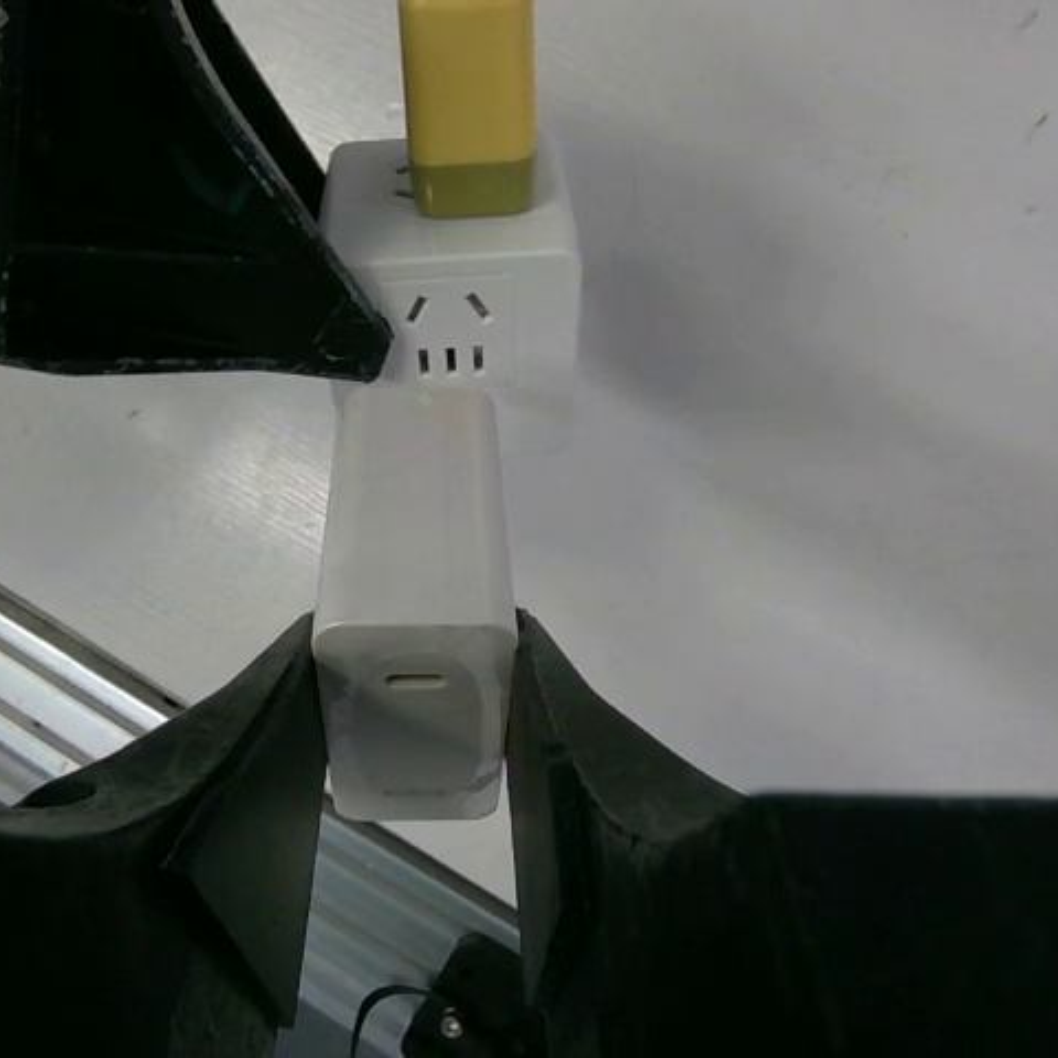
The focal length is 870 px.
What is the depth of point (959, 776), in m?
0.338
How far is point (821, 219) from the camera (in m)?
0.327
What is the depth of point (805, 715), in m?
0.348
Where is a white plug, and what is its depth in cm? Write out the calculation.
Pixel: (479, 296)
Edges: (374, 299), (581, 291)
Apparent size = sqrt((581 - 374)^2 + (299 - 291)^2) = 207 px
True size ≈ 4.5 cm
Distance from the camera = focal length * true size / apparent size = 870 * 4.5 / 207 = 18.9 cm
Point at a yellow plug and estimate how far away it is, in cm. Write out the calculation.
Pixel: (468, 49)
Edges: (407, 109), (535, 105)
Apparent size = sqrt((535 - 407)^2 + (109 - 105)^2) = 128 px
True size ≈ 2.5 cm
Distance from the camera = focal length * true size / apparent size = 870 * 2.5 / 128 = 17.0 cm
